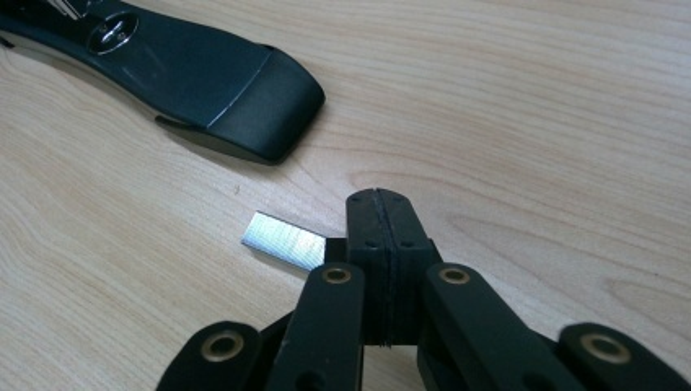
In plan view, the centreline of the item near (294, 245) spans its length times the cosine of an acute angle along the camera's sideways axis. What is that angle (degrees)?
23

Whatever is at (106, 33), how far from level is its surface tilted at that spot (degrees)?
5

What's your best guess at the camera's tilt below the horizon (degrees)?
64

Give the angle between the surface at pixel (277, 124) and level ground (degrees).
30

